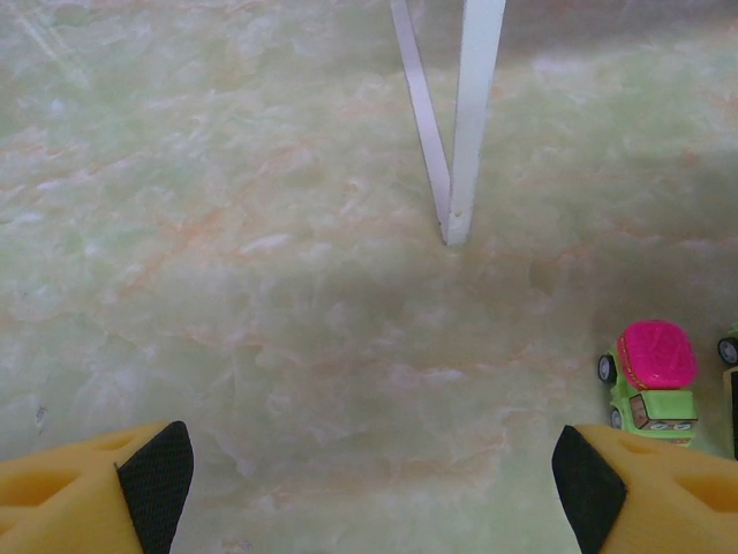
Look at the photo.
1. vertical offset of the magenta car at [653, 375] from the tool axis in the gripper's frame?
Down: 52 mm
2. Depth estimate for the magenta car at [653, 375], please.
183 mm
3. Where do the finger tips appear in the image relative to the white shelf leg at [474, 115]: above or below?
Below
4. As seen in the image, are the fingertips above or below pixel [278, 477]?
Above
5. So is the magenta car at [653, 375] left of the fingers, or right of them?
Right
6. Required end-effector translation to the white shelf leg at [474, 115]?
Right: 35 mm, then up: 44 mm, then forward: 103 mm
